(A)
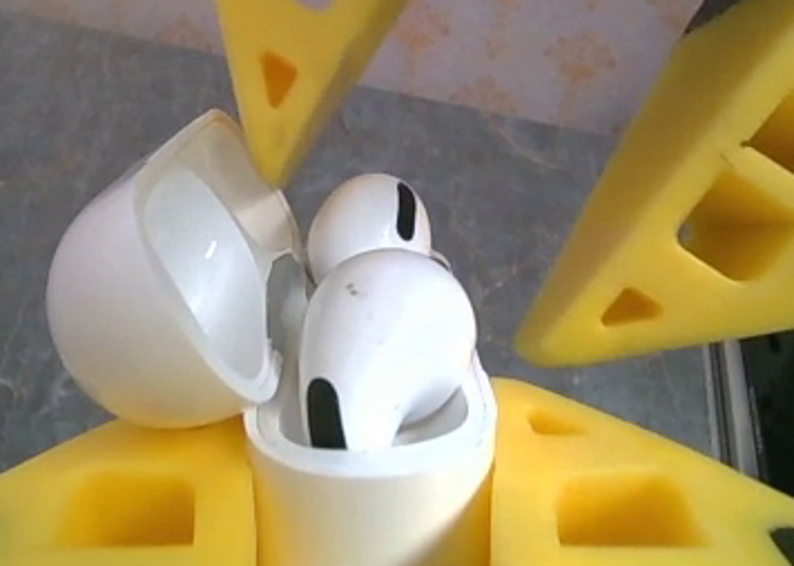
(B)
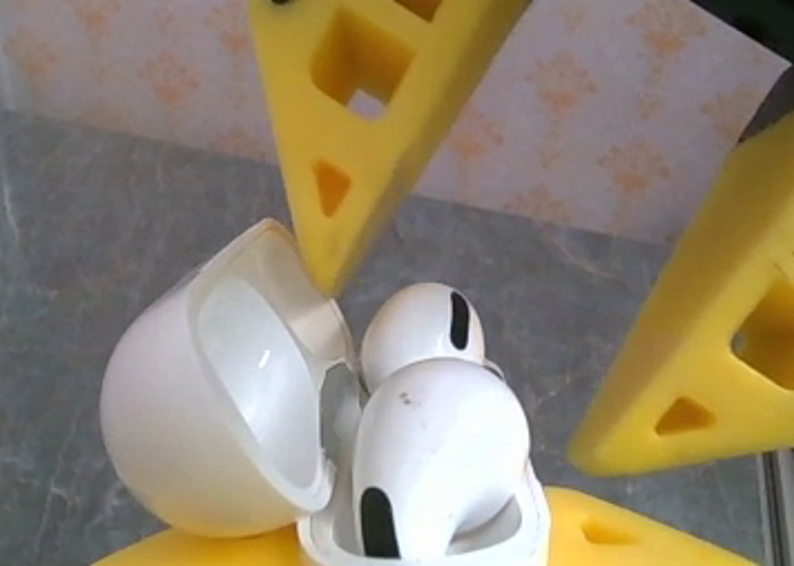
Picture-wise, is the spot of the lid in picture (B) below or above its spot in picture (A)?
below

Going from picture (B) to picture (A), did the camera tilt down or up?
down

